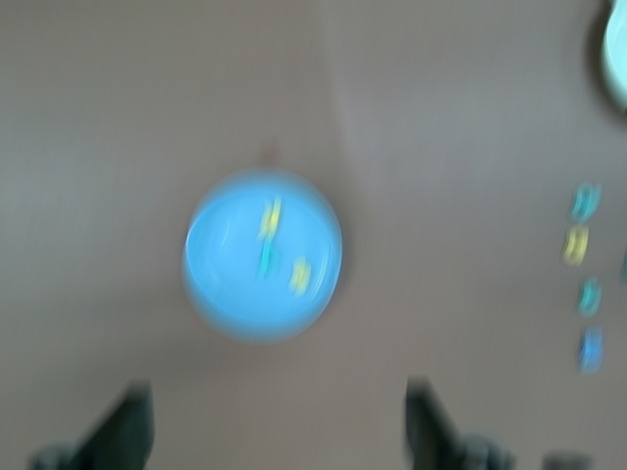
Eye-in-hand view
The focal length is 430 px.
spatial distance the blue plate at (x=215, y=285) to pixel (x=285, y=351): 12.9 centimetres.
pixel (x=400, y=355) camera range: 58.0 centimetres.
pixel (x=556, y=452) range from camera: 59.2 centimetres.
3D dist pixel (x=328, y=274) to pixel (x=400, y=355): 15.0 centimetres.
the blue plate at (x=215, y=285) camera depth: 56.0 centimetres.
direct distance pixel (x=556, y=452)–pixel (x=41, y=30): 89.0 centimetres.
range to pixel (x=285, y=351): 57.8 centimetres.
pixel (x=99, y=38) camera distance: 54.4 centimetres.
